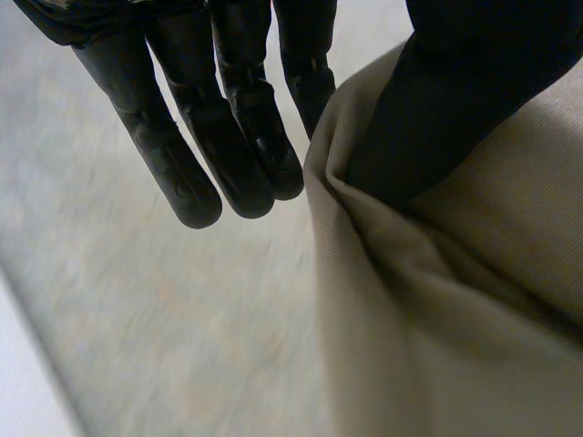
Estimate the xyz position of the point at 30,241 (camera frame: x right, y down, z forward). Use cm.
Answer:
(-44.6, 3.4, 60.3)

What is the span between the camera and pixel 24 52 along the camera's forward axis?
0.67 metres

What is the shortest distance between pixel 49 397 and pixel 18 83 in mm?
556

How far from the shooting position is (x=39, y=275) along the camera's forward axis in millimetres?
591

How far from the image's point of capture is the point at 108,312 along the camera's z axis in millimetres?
573

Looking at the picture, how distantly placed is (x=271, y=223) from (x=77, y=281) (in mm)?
334

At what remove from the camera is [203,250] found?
0.59m

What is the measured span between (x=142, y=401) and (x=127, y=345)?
0.09 meters

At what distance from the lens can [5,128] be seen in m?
0.64

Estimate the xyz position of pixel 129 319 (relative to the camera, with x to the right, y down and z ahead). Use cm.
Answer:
(-26.0, 15.6, 56.9)

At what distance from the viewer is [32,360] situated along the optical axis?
545 mm

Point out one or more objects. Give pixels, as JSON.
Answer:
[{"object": "shorts", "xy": [455, 309]}]

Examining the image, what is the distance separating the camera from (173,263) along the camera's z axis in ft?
1.92

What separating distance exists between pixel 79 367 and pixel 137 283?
0.504 ft

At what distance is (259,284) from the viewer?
1.890ft
